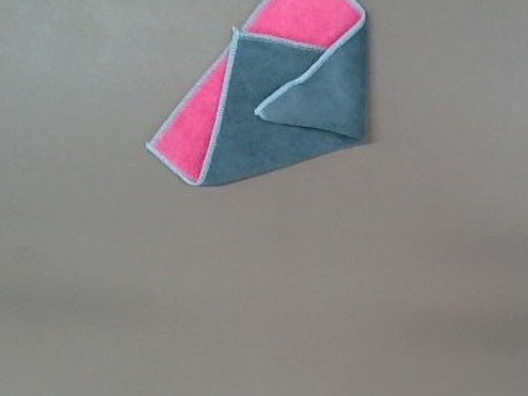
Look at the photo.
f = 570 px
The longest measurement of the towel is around 225 mm.
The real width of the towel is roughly 146 mm.
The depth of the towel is 549 mm.
